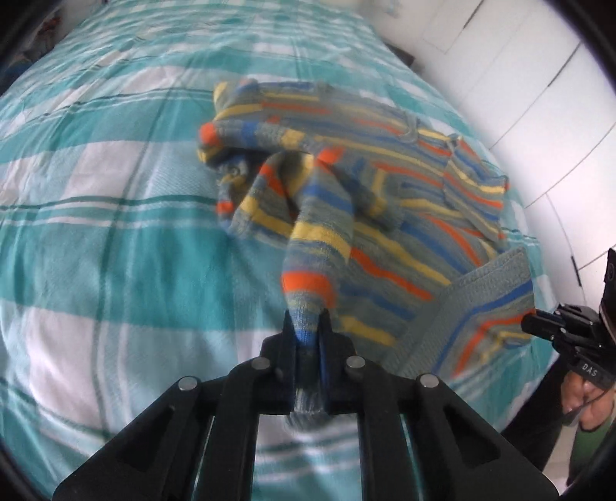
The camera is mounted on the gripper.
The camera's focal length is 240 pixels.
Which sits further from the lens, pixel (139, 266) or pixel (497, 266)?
Pixel (497, 266).

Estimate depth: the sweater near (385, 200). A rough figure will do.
160mm.

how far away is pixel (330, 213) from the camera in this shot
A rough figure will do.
130mm.

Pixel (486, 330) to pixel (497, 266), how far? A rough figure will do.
60mm.

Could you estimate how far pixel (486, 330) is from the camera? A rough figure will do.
160mm.

